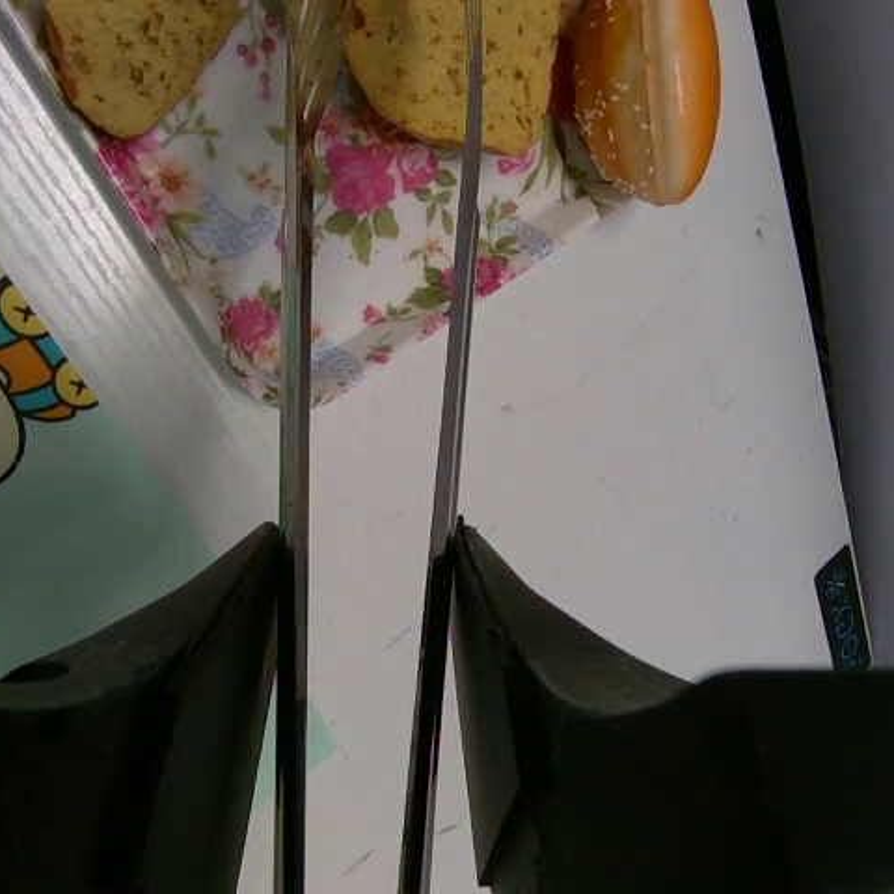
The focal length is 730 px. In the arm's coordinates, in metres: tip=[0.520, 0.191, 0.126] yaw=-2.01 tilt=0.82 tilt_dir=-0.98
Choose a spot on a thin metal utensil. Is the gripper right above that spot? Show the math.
Thin metal utensil: pixel (311, 54)
Spot straight below the gripper: (222, 447)
Error right in the picture ≈ 0.030 m
Error up in the picture ≈ 0.122 m
Picture right, in the arm's axes = (cos(yaw), sin(yaw)) = (cos(-2.01), sin(-2.01)) = (-0.425, -0.905)
Picture up, in the arm's axes = (-sin(yaw), cos(yaw)) = (0.905, -0.425)
Move = error right × picture right + error up × picture up = 0.030 × (-0.425, -0.905) + 0.122 × (0.905, -0.425) = (0.098, -0.079) m
Target = tip + move = (0.520, 0.191) + (0.098, -0.079) = (0.618, 0.112) m
Distance to move = √(0.098² + (-0.079)²) = 0.126 m
Lined up (within 0.02 m)? 0.126 ≥ 0.02, so no
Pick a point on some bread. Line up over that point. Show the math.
Bread: pixel (647, 54)
Spot straight below the gripper: (222, 447)
Error right in the picture ≈ 0.127 m
Error up in the picture ≈ 0.126 m
Picture right, in the arm's axes = (cos(yaw), sin(yaw)) = (cos(-2.01), sin(-2.01)) = (-0.425, -0.905)
Picture up, in the arm's axes = (-sin(yaw), cos(yaw)) = (0.905, -0.425)
Move = error right × picture right + error up × picture up = 0.127 × (-0.425, -0.905) + 0.126 × (0.905, -0.425) = (0.060, -0.168) m
Target = tip + move = (0.520, 0.191) + (0.060, -0.168) = (0.580, 0.023) m
Distance to move = √(0.060² + (-0.168)²) = 0.178 m
Lined up to begin with (within 0.02 m)? 0.178 ≥ 0.02, so no
